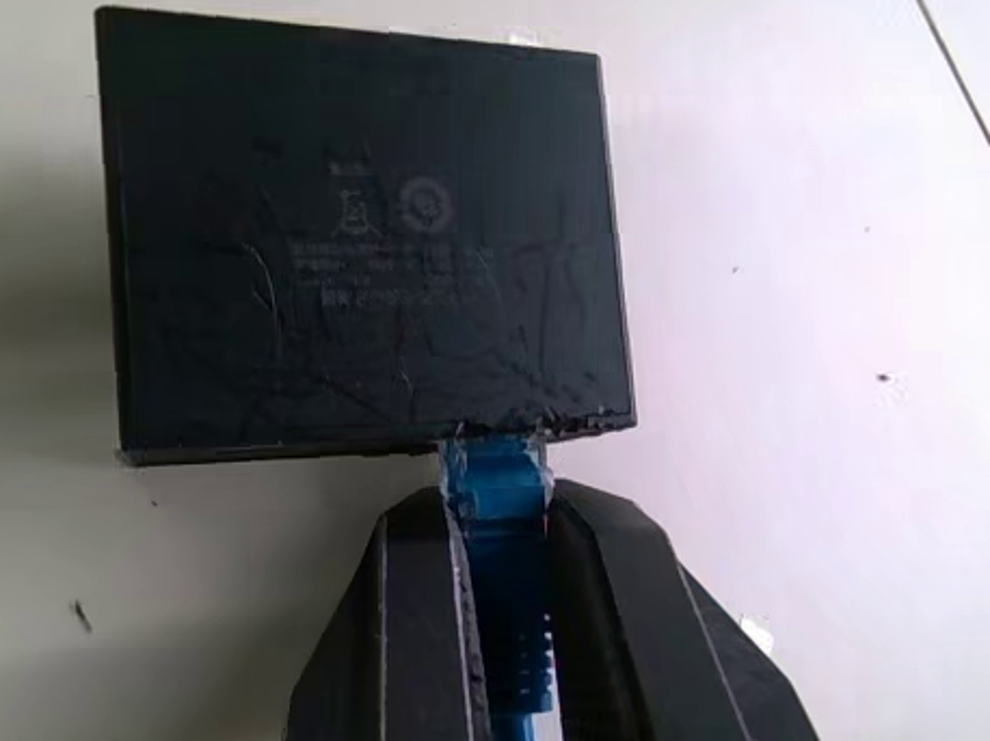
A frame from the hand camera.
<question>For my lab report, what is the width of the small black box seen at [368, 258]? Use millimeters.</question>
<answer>54 millimeters wide.</answer>
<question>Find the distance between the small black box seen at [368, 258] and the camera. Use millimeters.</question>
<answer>Close to 88 millimeters.</answer>
